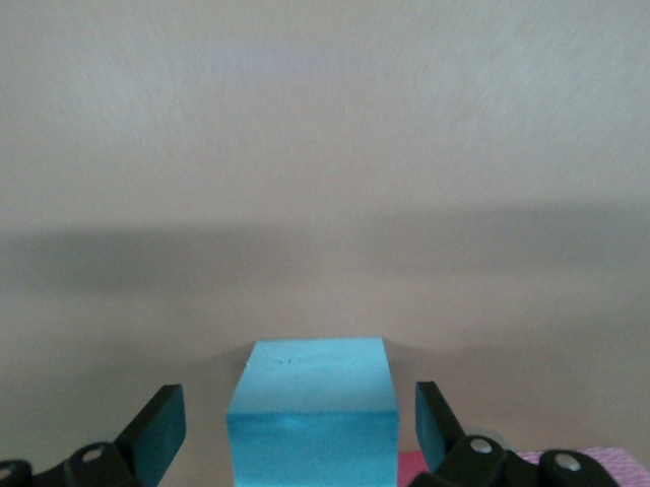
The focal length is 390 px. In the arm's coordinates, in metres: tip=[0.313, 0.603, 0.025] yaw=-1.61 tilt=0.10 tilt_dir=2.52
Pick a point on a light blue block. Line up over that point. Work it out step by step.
Light blue block: pixel (311, 405)
Spot straight below the gripper: (301, 387)
Error right in the picture ≈ 0.007 m
Error up in the picture ≈ 0.010 m (measured in the arm's xy plane; from this camera angle, the point appears below the landing spot)
Picture right, in the arm's axes = (cos(yaw), sin(yaw)) = (cos(-1.61), sin(-1.61)) = (-0.039, -0.999)
Picture up, in the arm's axes = (-sin(yaw), cos(yaw)) = (0.999, -0.039)
Move = error right * picture right + error up * picture up = 0.007 * (-0.039, -0.999) + 0.010 * (0.999, -0.039) = (0.010, -0.007) m
Target = tip + move = (0.313, 0.603) + (0.010, -0.007) = (0.323, 0.596) m
Distance to move = sqrt(0.010^2 + (-0.007)^2) = 0.012 m
Lined up before moving (within 0.02 m)? 0.012 < 0.02, so yes
